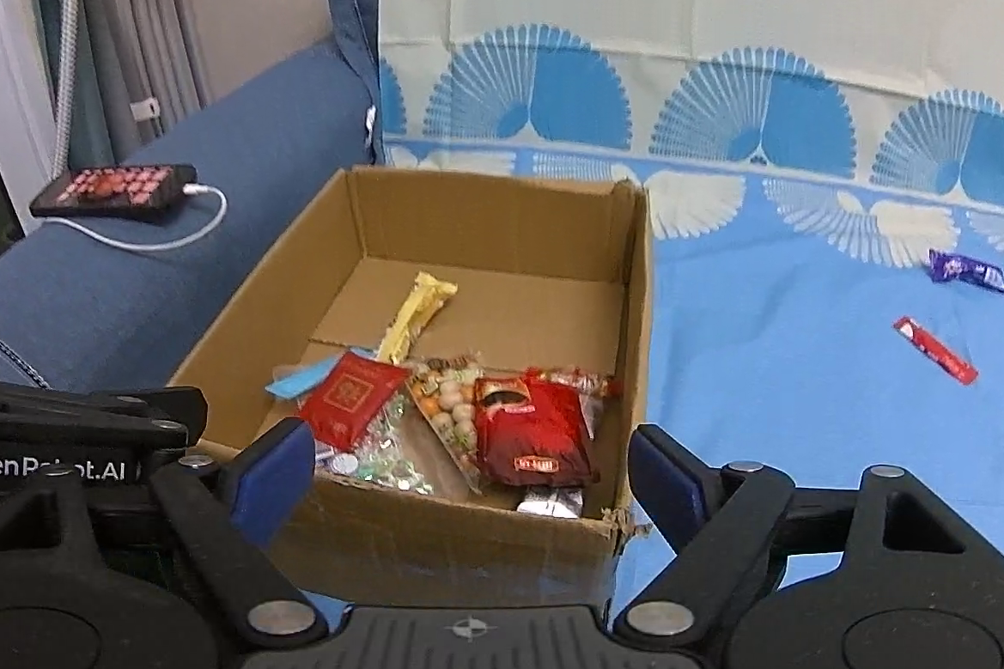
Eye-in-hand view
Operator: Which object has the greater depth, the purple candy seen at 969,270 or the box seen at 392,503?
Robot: The purple candy.
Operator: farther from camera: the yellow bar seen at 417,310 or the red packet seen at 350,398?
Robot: The yellow bar.
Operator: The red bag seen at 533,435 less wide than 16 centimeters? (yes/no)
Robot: Yes.
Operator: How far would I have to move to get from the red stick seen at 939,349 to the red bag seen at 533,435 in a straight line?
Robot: 42.0 centimeters.
